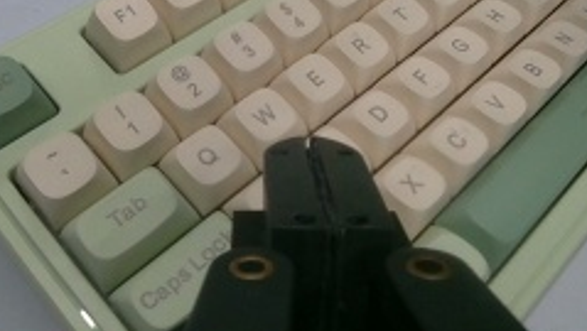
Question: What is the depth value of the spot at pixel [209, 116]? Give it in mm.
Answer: The picture puts the spot at pixel [209, 116] at a depth of 136 mm.

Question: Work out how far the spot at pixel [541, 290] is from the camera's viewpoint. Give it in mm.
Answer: Seen from the camera, the spot at pixel [541, 290] lies at a depth of 133 mm.

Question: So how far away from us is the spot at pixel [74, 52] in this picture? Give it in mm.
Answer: From the viewpoint of this photo, the spot at pixel [74, 52] is 141 mm away.

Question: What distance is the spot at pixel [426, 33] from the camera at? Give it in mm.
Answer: The distance from the camera to the spot at pixel [426, 33] comes out to 163 mm.

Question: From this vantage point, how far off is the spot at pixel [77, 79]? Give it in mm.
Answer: The camera sees the spot at pixel [77, 79] at a depth of 137 mm.

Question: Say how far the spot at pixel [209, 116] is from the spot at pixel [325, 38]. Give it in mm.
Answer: The direct distance between the spot at pixel [209, 116] and the spot at pixel [325, 38] works out to 45 mm.

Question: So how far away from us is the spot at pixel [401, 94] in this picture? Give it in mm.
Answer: The spot at pixel [401, 94] sits 149 mm from the camera.

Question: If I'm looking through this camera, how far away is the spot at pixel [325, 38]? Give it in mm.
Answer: Along the camera's viewing axis, the spot at pixel [325, 38] is 157 mm out.

